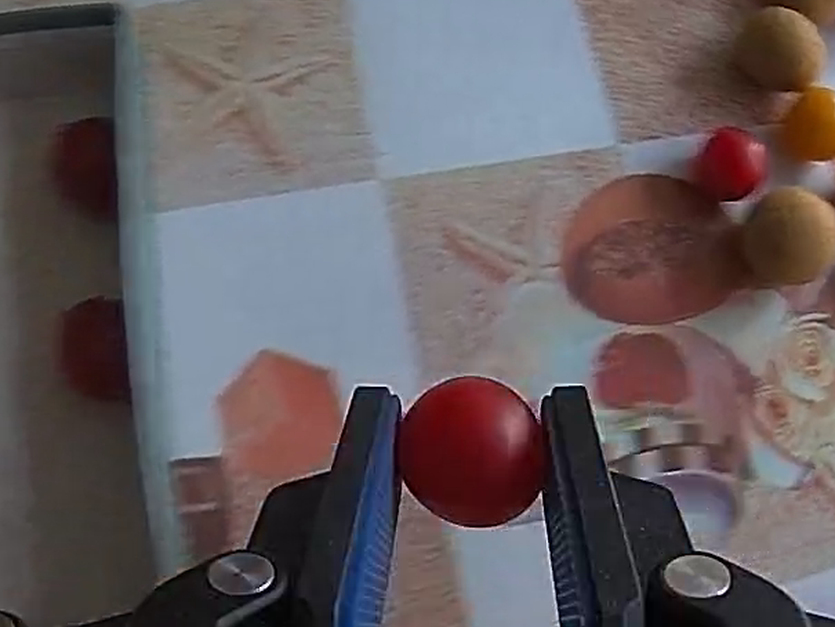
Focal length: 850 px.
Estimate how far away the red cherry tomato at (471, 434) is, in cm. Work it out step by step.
True span ≈ 2.1 cm
Edges: (471, 377), (471, 525)
Apparent span = 525 - 377 = 148 px
Distance = focal length × true span / apparent span = 850 × 2.1 / 148 = 12.1 cm
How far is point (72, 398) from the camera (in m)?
0.186
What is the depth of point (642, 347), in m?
0.215
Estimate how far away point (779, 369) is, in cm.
21.8
